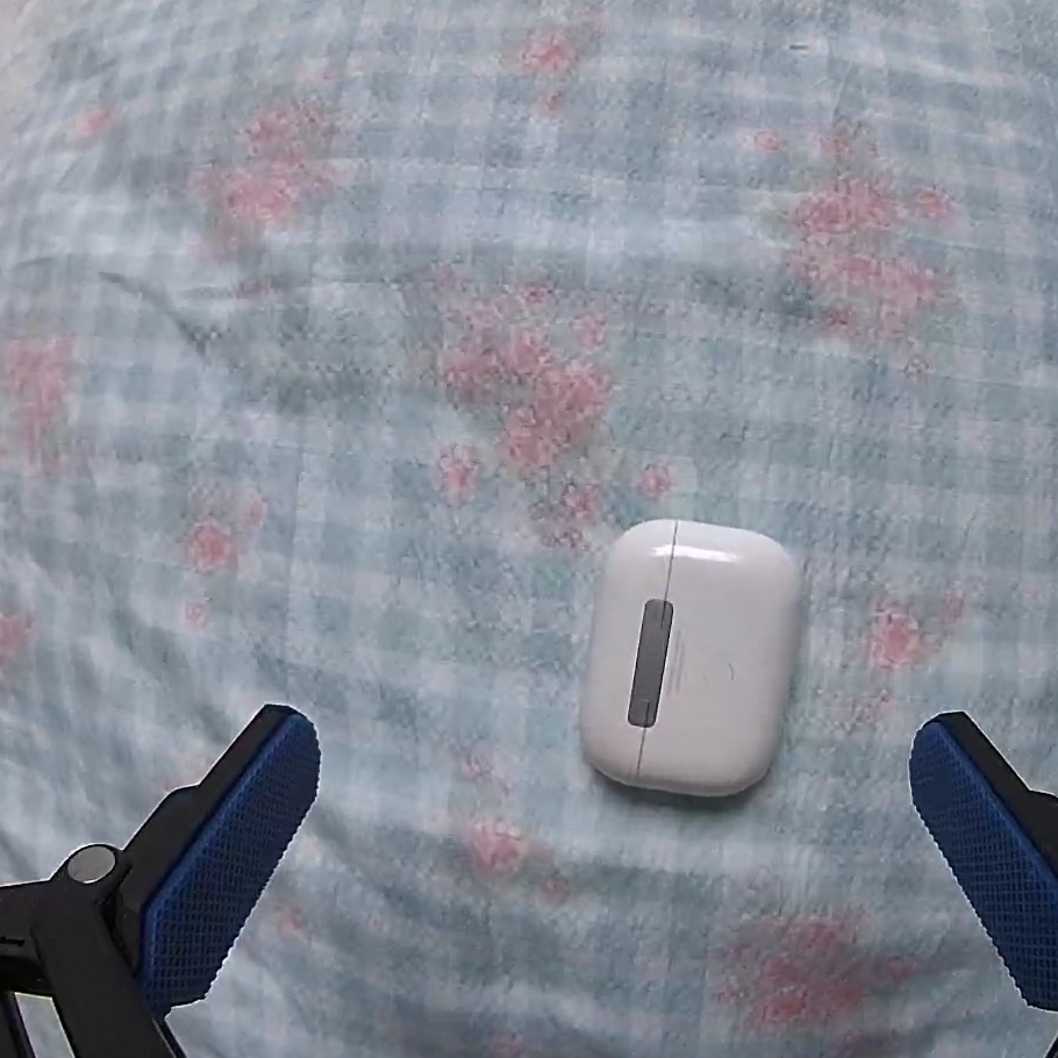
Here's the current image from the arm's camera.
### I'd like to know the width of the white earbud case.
It's about 4.7 cm across.

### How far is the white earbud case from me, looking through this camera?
Maybe 15.4 cm.

